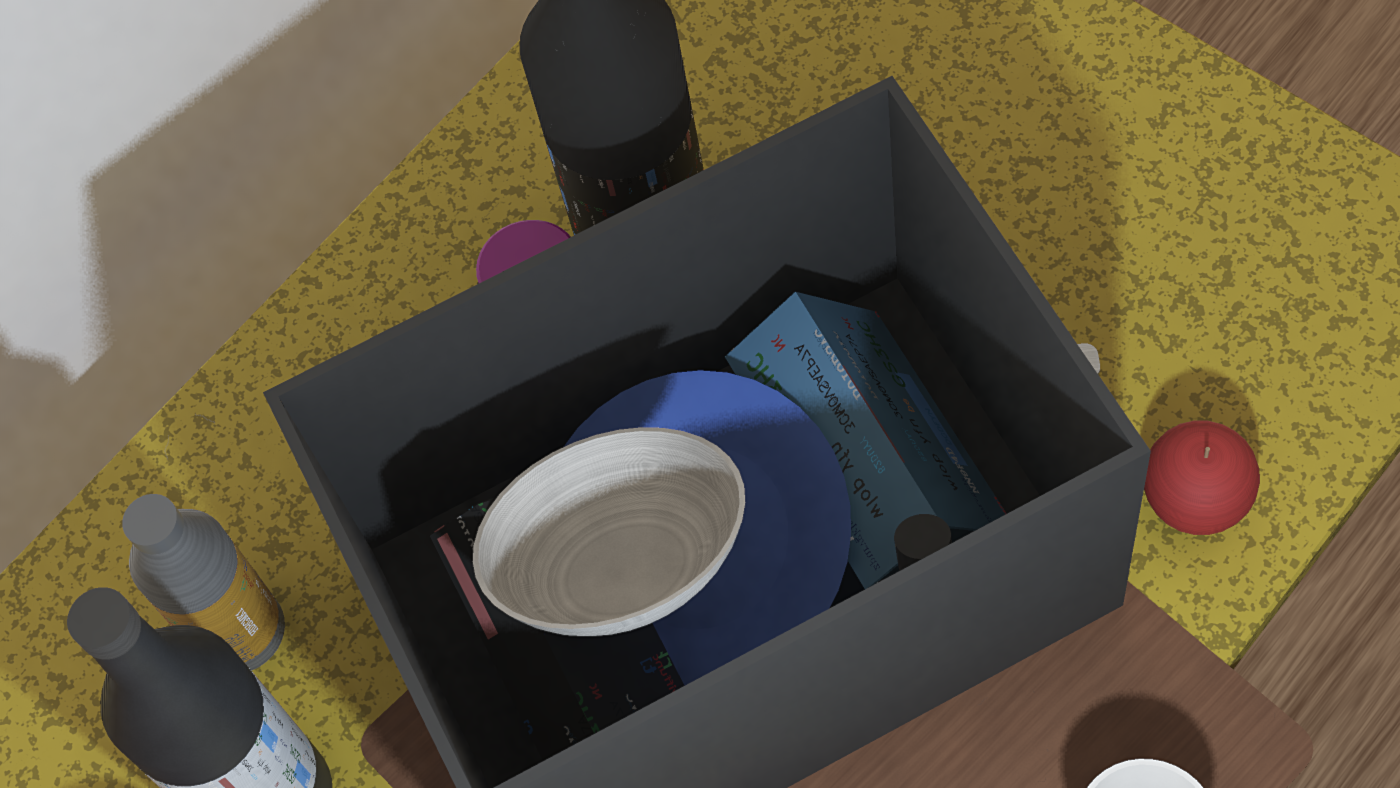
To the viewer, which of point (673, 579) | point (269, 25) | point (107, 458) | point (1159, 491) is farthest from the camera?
point (107, 458)

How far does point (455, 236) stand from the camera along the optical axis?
1.515m

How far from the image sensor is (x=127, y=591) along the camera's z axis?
142.9 centimetres

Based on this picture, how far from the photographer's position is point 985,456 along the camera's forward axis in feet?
4.616

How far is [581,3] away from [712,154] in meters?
0.303

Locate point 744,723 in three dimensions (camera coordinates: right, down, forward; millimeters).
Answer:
(23, 170, 1204)

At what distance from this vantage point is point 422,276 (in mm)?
1505

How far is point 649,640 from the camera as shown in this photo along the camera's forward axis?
1.291 meters

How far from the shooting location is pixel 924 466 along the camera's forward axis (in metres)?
1.311

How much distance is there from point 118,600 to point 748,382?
0.402 metres

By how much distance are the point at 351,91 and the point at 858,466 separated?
53.7cm

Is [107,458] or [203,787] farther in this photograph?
[107,458]

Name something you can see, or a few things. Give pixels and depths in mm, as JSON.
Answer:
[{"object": "box", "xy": [868, 423], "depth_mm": 1308}, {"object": "bottle", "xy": [189, 704], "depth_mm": 1161}]

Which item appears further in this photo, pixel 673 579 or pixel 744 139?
pixel 744 139

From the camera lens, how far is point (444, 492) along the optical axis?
1.406 metres

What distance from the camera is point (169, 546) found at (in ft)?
4.129

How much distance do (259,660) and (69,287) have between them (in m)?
0.296

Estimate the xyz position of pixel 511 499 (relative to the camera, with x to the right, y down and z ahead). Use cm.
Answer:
(-10.1, 5.7, 125.2)
